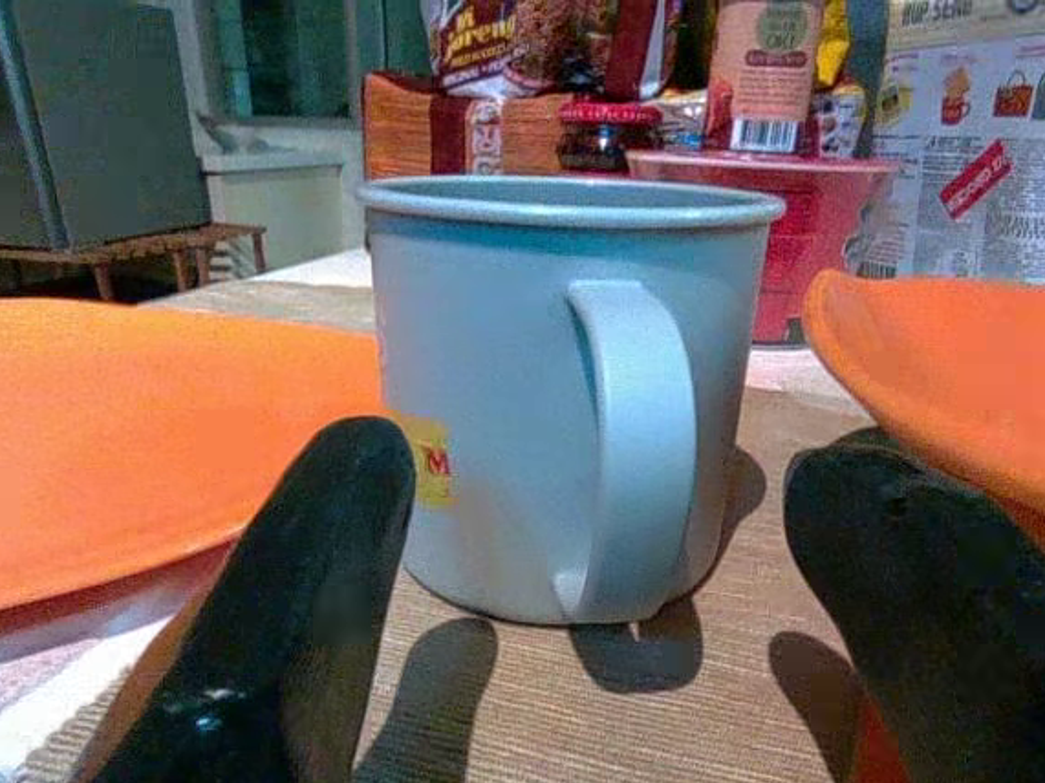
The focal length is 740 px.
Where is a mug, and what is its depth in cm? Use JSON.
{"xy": [566, 392], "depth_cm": 11.8}
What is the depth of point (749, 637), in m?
0.140
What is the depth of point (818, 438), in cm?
23.4
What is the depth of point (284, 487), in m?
0.080
